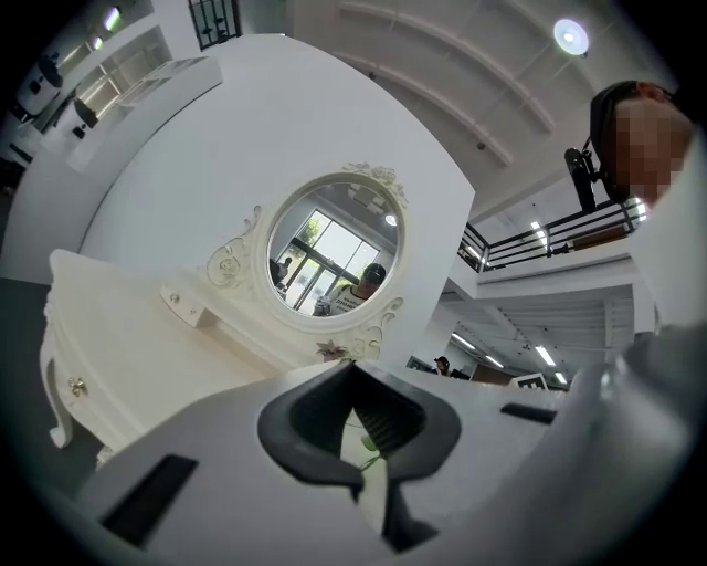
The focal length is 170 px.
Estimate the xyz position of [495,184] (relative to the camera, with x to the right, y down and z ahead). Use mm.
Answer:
(4000, -2710, 3444)

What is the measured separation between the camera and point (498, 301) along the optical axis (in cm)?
225.1

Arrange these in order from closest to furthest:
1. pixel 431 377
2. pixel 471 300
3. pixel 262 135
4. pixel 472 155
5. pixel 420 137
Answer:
pixel 431 377 → pixel 262 135 → pixel 420 137 → pixel 471 300 → pixel 472 155

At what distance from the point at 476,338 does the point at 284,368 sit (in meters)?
5.787

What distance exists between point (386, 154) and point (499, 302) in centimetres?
297.7

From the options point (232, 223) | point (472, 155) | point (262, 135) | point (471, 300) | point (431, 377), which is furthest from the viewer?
point (472, 155)

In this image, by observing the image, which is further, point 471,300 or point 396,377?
point 471,300

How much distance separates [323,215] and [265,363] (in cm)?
55.5

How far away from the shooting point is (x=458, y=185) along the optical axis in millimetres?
791

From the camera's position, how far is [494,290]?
2.299 metres

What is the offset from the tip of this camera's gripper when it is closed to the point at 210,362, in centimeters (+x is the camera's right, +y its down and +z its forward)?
(-33.4, 13.4, 17.6)

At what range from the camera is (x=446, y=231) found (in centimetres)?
70.8

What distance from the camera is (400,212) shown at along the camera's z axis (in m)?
0.626

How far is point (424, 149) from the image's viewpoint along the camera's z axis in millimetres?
750

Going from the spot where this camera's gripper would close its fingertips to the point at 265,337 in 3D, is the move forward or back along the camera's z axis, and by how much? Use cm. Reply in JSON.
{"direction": "forward", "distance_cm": 35.2}

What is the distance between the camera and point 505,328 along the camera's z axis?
2.966 metres

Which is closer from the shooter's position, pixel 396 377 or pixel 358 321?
pixel 396 377

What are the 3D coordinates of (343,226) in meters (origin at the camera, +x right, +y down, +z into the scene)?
(-0.040, -0.207, 0.619)

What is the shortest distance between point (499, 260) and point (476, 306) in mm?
1099

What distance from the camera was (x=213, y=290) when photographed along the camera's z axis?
45.5 cm

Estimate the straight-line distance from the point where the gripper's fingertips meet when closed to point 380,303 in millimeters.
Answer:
455

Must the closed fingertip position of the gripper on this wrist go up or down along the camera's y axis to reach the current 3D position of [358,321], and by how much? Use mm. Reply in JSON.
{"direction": "down", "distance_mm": 81}

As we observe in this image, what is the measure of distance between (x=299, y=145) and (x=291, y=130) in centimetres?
12.2

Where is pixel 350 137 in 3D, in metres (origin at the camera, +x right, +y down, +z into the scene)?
(-0.013, -0.663, 0.634)

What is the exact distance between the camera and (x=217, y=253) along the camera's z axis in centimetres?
46.6

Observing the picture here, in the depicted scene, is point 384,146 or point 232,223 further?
point 384,146

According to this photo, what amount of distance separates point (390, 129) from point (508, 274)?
2.760m
